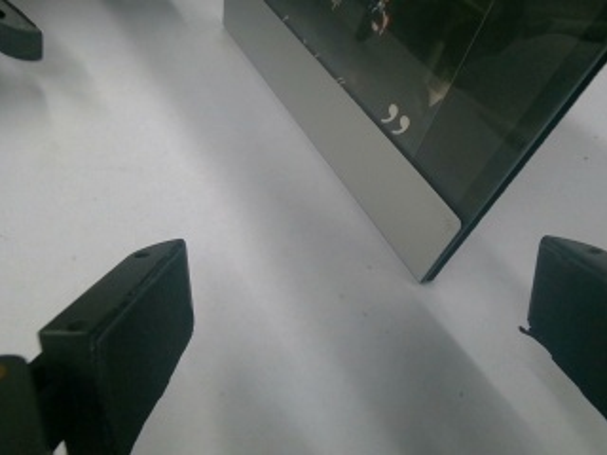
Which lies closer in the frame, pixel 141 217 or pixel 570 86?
pixel 570 86

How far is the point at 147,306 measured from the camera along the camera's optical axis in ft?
0.23

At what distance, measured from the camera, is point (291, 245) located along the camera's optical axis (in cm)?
13.4

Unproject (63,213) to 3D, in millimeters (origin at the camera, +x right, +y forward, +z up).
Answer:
(-80, 141, 5)

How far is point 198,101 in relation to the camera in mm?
172

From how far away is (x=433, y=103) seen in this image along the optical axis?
0.333 ft

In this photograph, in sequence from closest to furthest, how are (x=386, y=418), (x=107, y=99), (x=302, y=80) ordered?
(x=386, y=418) < (x=302, y=80) < (x=107, y=99)

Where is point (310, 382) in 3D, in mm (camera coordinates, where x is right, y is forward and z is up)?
(2, 111, -42)

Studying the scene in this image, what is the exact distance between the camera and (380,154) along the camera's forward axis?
0.407 ft

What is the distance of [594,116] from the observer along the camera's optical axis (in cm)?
16.8

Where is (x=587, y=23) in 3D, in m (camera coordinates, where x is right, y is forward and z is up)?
(0.049, 0.068, 0.035)

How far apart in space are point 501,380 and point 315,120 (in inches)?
4.10

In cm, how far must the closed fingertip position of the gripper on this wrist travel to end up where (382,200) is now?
2.6

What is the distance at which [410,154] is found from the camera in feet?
0.37

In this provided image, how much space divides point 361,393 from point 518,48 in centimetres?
9.0

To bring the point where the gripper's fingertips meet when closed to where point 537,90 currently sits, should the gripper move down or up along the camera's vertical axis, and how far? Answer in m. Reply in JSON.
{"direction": "up", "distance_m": 0.033}

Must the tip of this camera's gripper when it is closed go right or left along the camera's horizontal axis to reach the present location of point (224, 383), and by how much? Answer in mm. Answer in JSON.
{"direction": "left", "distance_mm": 36}

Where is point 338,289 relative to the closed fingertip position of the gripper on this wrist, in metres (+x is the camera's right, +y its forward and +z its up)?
(-0.004, 0.014, -0.012)

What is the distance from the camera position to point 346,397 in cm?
10.9

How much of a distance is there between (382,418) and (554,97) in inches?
3.34

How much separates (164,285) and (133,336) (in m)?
0.01

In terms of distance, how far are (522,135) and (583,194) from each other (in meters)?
0.09

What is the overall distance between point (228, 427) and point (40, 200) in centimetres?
10.0

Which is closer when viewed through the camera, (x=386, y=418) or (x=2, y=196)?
(x=386, y=418)

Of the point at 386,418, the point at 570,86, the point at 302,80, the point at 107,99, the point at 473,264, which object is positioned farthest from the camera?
the point at 107,99

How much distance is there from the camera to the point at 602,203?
14.3 centimetres
